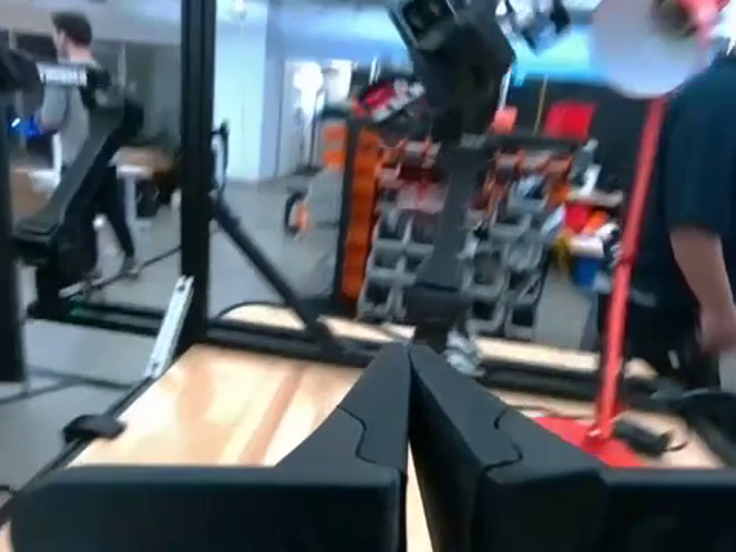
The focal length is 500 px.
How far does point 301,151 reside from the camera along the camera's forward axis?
5.054 metres

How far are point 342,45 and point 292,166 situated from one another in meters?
1.271

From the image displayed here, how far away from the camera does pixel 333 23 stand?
15.700 feet

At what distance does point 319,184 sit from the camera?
2.765 metres

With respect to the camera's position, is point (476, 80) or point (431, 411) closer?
point (431, 411)

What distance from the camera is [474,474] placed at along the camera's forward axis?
0.205 ft

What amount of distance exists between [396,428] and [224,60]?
5.491m

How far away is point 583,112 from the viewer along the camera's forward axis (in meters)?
2.089

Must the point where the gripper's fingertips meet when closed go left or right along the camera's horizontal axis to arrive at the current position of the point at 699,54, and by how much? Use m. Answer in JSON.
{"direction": "right", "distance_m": 0.321}

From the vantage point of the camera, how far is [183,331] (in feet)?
2.369

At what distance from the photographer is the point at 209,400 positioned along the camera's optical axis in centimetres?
60.9

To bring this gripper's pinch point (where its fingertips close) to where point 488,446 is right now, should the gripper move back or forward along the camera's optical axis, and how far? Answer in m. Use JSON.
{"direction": "back", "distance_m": 0.046}

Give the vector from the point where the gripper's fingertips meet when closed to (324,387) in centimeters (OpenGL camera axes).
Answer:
(-6.7, -13.2, -56.2)

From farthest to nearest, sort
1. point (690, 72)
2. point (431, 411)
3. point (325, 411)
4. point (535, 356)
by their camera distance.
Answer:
1. point (535, 356)
2. point (325, 411)
3. point (690, 72)
4. point (431, 411)

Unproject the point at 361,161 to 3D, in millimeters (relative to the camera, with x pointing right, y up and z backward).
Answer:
(-36, 552, -2407)

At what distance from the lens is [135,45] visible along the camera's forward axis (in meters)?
4.173

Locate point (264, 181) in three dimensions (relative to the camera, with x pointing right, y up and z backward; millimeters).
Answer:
(-1078, 977, -5128)

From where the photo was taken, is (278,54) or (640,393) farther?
(278,54)

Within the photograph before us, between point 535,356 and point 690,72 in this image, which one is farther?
point 535,356

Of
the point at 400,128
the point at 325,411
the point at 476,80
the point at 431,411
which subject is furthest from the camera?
the point at 325,411

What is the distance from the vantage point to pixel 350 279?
2.544 metres

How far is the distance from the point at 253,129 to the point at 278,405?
480.6cm

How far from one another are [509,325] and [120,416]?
6.528ft

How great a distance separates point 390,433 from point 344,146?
2610mm

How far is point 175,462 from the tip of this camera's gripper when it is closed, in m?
0.473

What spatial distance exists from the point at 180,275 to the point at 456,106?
0.478 m

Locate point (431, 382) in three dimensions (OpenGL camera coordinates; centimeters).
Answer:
(1.1, -1.8, -8.5)
